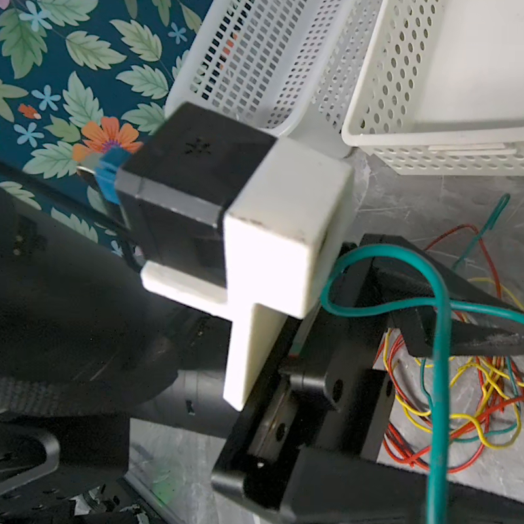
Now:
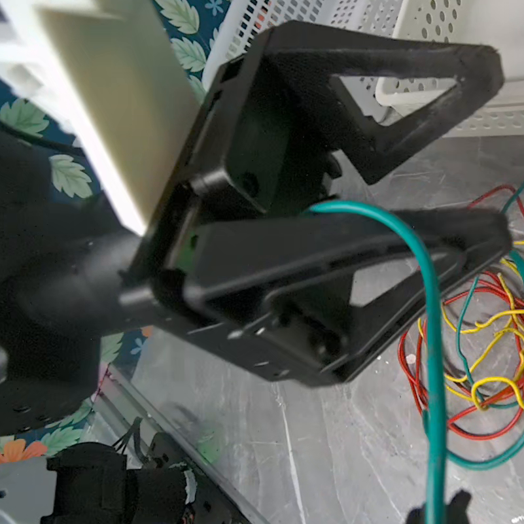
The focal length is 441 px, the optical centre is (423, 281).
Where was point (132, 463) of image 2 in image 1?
[80, 508]
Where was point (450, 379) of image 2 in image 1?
[414, 413]
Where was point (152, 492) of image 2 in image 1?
out of view
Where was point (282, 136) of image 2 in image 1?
moved
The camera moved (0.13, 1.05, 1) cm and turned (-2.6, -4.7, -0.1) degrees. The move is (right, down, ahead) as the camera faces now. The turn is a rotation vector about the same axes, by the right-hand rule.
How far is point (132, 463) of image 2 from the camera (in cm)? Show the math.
In image 1: (80, 508)
Lens distortion: small, but non-square pixels can throw off triangulation
Depth by eye: about 59.5 cm
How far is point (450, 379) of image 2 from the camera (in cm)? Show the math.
In image 1: (414, 413)
Lens distortion: small, but non-square pixels can throw off triangulation
Depth by eye: about 35.5 cm
